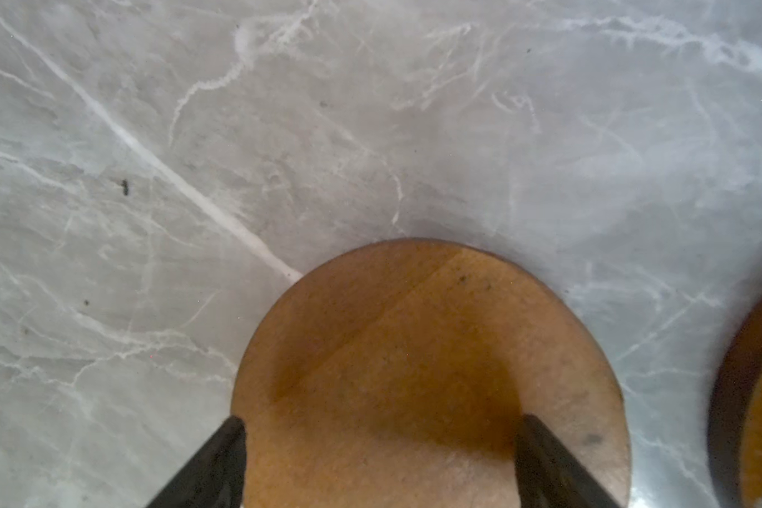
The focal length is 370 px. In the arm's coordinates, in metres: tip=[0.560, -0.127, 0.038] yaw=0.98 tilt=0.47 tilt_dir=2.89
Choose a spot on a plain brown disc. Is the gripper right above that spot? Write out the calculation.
Plain brown disc: pixel (415, 338)
Spot straight below the gripper: (383, 421)
Gap right in the image: about 0.009 m
Gap up in the image: about 0.023 m
Image right, in the arm's axes = (cos(yaw), sin(yaw)) = (cos(0.98), sin(0.98)) = (0.557, 0.830)
Image up, in the arm's axes = (-sin(yaw), cos(yaw)) = (-0.830, 0.557)
Move = gap right * image right + gap up * image up = 0.009 * (0.557, 0.830) + 0.023 * (-0.830, 0.557) = (-0.014, 0.020) m
Target = tip + move = (0.560, -0.127) + (-0.014, 0.020) = (0.546, -0.107) m
Distance to move = sqrt((-0.014)^2 + 0.020^2) = 0.024 m
Lined up (within 0.02 m)? 0.024 >= 0.02, so no
